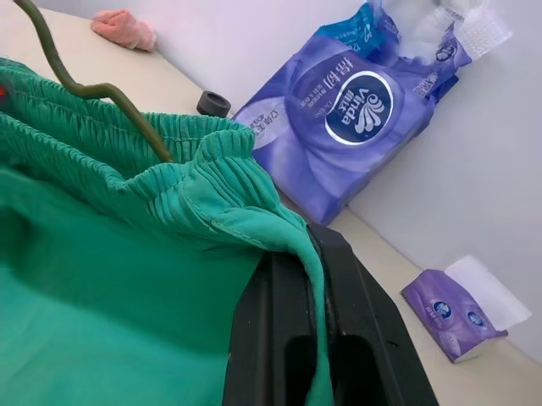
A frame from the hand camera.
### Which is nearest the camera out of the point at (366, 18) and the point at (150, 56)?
The point at (366, 18)

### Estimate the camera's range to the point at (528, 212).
Roughly 0.528 metres

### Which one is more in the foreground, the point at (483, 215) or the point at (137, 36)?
The point at (483, 215)

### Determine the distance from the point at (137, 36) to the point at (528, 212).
Roughly 0.811 metres

